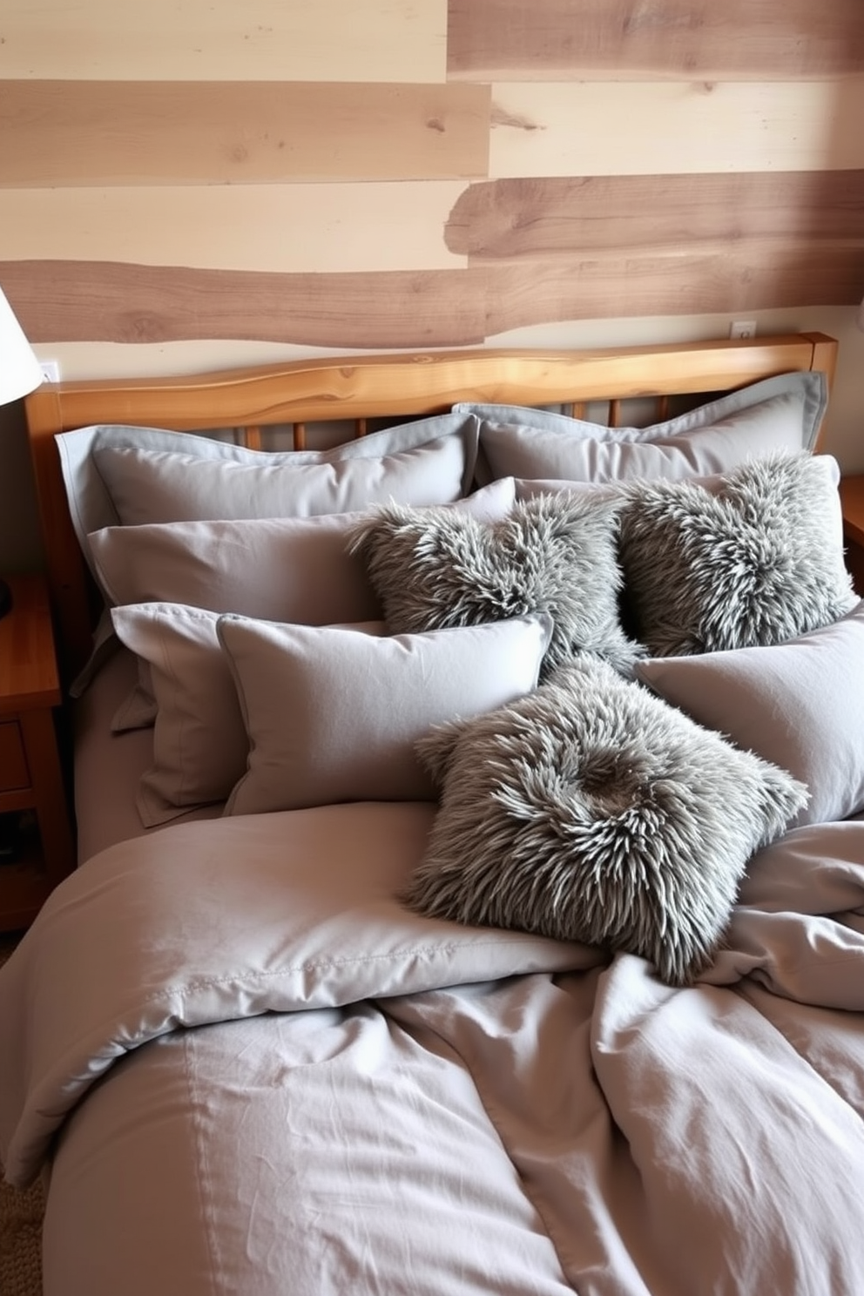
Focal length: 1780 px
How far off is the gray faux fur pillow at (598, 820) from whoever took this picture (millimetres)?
2686 millimetres.
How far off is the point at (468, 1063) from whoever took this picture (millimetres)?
2555 millimetres.
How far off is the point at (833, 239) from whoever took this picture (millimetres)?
3713 millimetres.
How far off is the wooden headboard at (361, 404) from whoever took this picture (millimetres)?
3442 millimetres.
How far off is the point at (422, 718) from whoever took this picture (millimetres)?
2905 millimetres.
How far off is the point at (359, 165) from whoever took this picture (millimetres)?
3373 millimetres.
